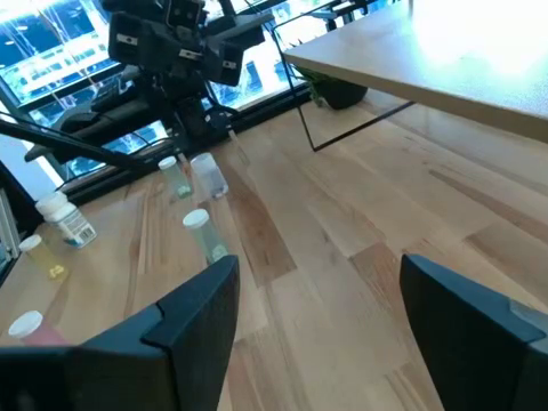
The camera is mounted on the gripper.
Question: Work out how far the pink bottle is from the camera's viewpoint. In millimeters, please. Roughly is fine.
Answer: ~321 mm

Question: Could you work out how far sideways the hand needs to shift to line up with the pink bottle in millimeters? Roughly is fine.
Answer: 240 mm left

